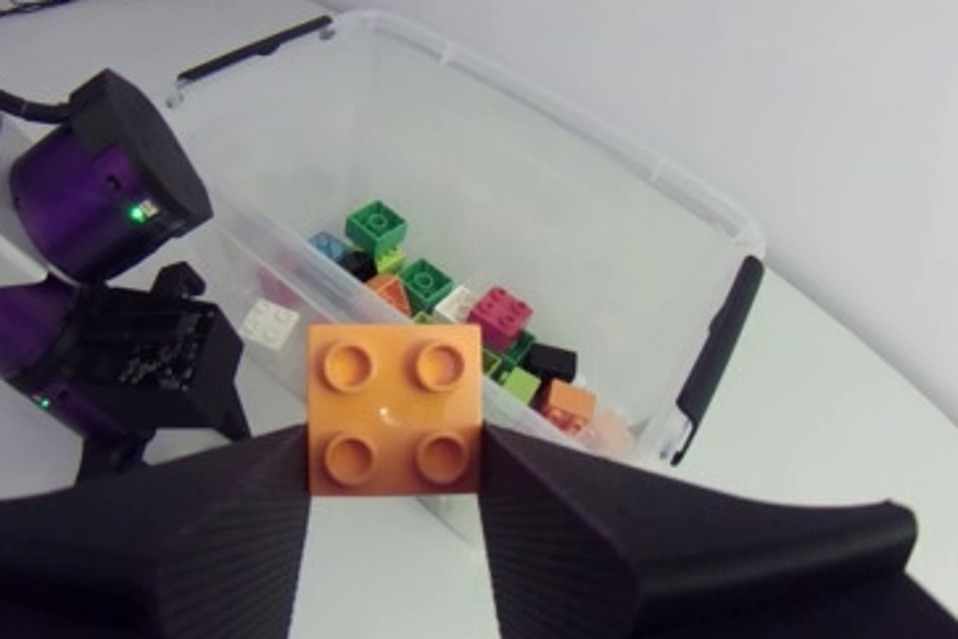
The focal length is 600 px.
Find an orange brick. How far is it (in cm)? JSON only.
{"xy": [394, 373], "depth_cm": 10.3}
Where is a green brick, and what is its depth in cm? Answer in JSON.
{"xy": [370, 223], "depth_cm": 42.4}
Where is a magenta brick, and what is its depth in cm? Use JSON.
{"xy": [500, 312], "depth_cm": 38.2}
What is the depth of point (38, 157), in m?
0.172
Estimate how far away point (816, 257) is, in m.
0.493
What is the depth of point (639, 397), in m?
0.358
